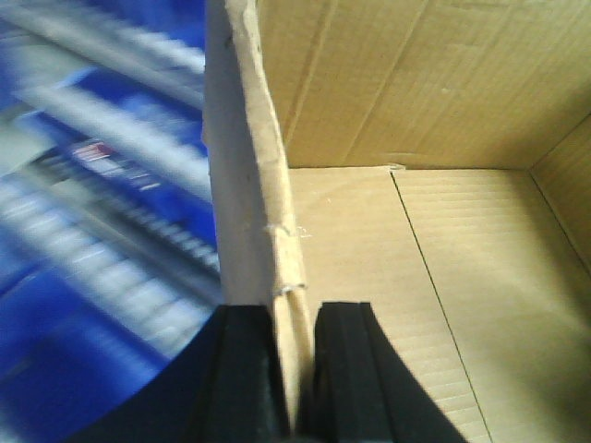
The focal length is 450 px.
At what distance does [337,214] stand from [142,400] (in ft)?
0.917

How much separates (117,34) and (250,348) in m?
0.682

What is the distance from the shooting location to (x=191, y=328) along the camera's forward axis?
1.489 feet

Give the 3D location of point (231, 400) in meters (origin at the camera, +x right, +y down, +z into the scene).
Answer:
(-0.008, 0.031, 0.072)

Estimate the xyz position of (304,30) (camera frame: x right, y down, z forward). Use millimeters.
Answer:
(11, -93, 250)

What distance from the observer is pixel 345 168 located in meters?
0.367

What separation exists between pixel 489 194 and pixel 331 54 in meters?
0.207

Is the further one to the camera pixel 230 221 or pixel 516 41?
pixel 516 41

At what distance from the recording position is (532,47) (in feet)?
0.958

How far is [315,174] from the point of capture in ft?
1.177

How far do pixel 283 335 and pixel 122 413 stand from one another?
3.1cm

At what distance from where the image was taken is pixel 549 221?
0.385 metres

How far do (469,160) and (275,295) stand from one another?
1.128 feet

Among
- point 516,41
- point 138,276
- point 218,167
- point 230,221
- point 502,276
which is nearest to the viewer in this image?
point 230,221

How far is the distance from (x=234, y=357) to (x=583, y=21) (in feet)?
1.005

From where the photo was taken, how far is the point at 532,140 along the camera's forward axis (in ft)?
1.241

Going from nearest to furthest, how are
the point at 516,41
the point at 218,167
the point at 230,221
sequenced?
the point at 230,221
the point at 218,167
the point at 516,41

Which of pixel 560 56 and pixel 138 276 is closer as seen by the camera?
pixel 560 56

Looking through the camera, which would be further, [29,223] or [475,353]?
[29,223]

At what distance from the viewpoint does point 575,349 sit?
12.84 inches

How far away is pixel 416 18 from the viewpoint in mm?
260

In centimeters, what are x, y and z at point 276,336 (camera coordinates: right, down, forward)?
(-0.1, 2.6, 8.8)

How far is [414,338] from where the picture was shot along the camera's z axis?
304 millimetres
